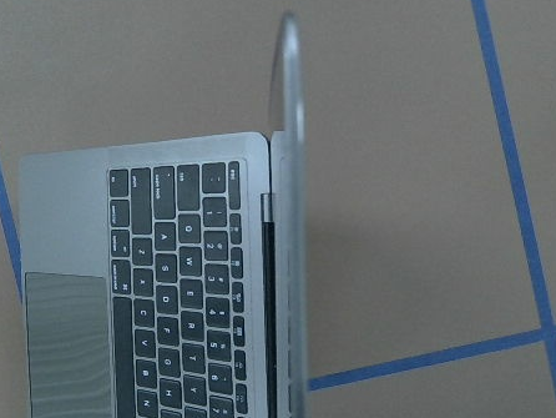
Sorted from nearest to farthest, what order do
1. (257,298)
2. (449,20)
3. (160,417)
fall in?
1. (257,298)
2. (160,417)
3. (449,20)

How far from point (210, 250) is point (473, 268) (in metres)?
0.257

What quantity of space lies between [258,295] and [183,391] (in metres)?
0.069

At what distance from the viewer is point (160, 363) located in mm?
297

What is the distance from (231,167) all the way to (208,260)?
4.7 cm

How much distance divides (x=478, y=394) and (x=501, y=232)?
0.424 ft

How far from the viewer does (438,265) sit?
18.03 inches

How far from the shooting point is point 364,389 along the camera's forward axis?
0.461 metres

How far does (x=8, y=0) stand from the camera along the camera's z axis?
455mm

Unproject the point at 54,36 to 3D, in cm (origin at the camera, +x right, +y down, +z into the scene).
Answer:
(-17.8, -13.7, 45.5)

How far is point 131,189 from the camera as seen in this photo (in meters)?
0.306

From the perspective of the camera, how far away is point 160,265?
0.975 ft

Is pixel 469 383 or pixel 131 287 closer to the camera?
pixel 131 287

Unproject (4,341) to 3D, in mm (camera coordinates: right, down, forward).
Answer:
(-222, 107, 457)

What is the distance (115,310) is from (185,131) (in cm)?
18.7

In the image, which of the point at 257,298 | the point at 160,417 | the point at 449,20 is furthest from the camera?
the point at 449,20

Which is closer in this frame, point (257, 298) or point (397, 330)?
point (257, 298)

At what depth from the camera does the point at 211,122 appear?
0.457 m

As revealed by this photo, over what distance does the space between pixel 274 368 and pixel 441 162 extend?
0.259m

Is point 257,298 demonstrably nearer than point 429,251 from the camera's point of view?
Yes

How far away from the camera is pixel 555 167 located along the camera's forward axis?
455mm

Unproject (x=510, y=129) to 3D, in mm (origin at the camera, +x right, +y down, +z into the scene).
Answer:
(178, -61, 455)

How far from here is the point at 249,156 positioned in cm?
26.8
